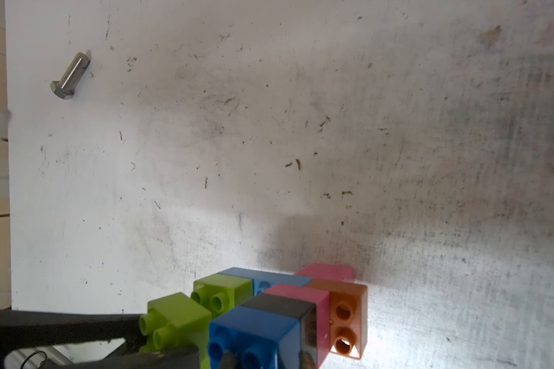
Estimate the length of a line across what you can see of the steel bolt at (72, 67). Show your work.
Actual size ≈ 6.4 cm
Opposite edges: (58, 96), (80, 52)
Size in pixels = √((80 − 58)² + (96 − 52)²) = 49 px
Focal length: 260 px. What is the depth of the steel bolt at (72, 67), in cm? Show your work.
Distance from the camera = focal length × actual size / size in pixels = 260 × 6.4 / 49 = 34.0 cm
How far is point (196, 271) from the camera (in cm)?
26.1
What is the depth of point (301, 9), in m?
0.202
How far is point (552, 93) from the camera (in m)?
0.138
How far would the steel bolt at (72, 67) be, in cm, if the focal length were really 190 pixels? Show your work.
Distance from the camera = focal length × actual size / size in pixels = 190 × 6.4 / 49 = 24.8 cm
